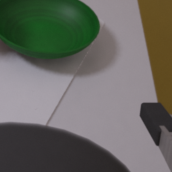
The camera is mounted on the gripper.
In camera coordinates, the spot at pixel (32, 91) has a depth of 0.298 m.
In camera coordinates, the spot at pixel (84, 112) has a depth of 0.296 m.
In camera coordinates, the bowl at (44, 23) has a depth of 0.388 m.
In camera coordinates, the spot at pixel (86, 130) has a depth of 0.280 m.
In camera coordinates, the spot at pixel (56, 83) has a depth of 0.315 m.
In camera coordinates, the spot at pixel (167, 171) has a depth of 0.268 m.
